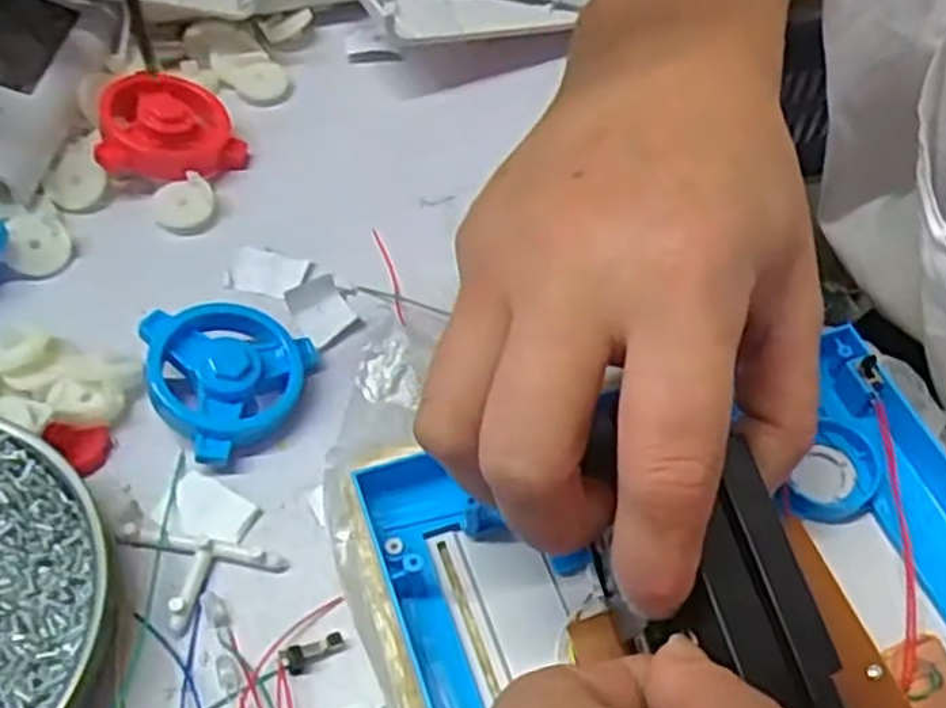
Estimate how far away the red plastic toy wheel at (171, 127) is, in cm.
35.8
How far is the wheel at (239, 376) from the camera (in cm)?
29.6
